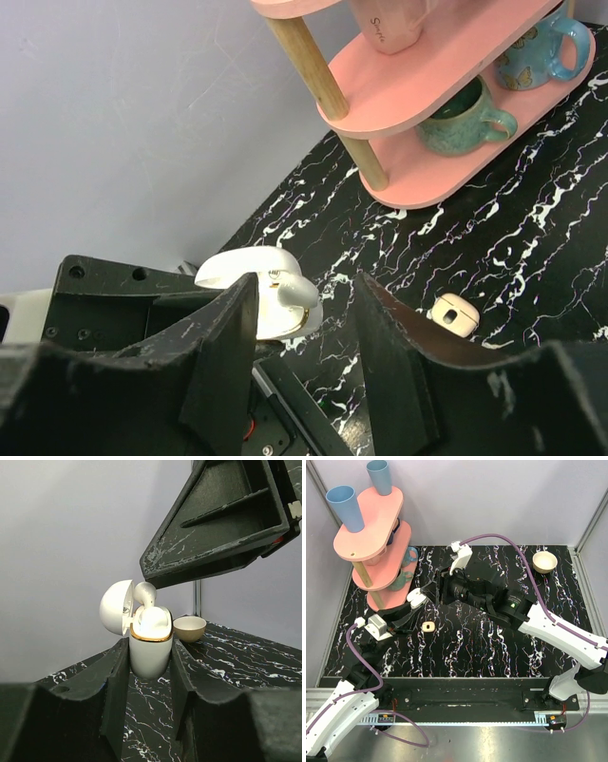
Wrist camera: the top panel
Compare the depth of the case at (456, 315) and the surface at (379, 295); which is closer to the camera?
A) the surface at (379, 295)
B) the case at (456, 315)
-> A) the surface at (379, 295)
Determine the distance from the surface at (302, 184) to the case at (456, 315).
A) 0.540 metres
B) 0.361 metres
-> B) 0.361 metres
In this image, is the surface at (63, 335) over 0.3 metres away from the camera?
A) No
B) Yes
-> A) No
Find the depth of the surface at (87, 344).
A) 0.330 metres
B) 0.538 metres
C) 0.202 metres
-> C) 0.202 metres
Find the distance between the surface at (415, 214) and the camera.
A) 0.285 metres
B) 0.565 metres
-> B) 0.565 metres
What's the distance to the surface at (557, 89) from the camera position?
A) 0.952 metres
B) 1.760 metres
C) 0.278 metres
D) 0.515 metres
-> D) 0.515 metres
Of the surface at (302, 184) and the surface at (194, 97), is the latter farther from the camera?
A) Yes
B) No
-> B) No
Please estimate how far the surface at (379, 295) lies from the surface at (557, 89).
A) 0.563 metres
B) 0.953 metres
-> A) 0.563 metres
